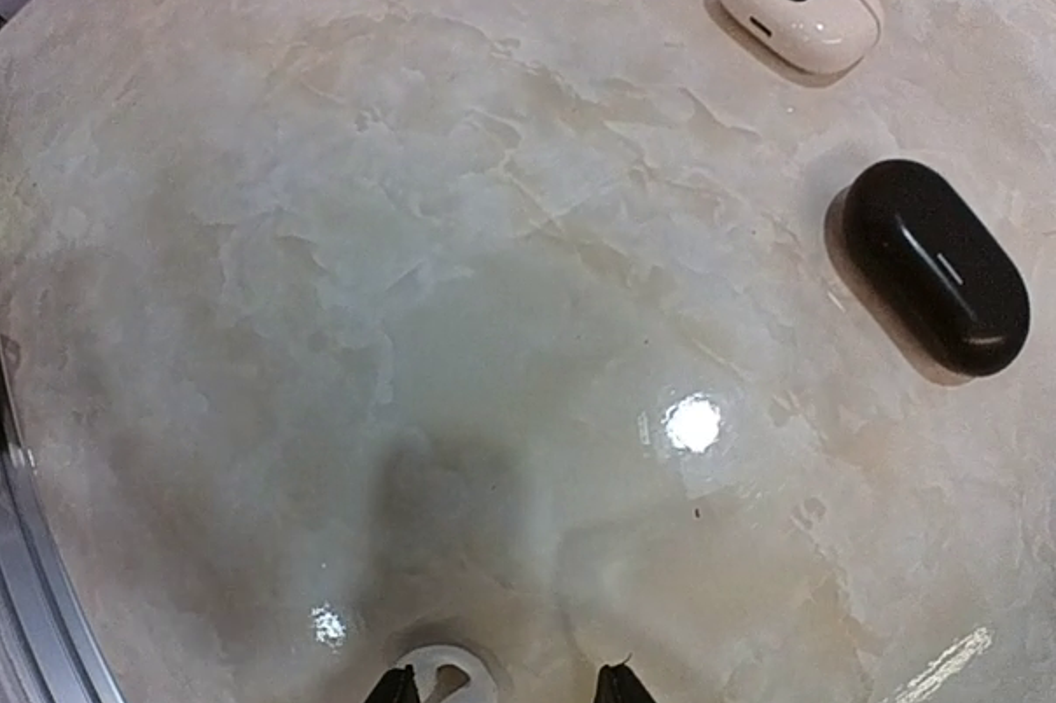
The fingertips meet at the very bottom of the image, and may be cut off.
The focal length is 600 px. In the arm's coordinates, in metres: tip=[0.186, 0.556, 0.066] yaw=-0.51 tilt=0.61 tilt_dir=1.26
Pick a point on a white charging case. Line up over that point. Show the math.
White charging case: at (820, 18)
Spot straight below the gripper: (533, 624)
Gap right in the image: about 0.094 m
Gap up in the image: about 0.164 m
Image right, in the arm's axes = (cos(yaw), sin(yaw)) = (cos(-0.51), sin(-0.51)) = (0.873, -0.488)
Image up, in the arm's axes = (-sin(yaw), cos(yaw)) = (0.488, 0.873)
Move = gap right * image right + gap up * image up = 0.094 * (0.873, -0.488) + 0.164 * (0.488, 0.873) = (0.162, 0.097) m
New position = tip + move = (0.186, 0.556) + (0.162, 0.097) = (0.348, 0.653) m
Distance to move = sqrt(0.162^2 + 0.097^2) = 0.189 m
Lined up before the move (within 0.02 m)? 0.189 >= 0.02, so no
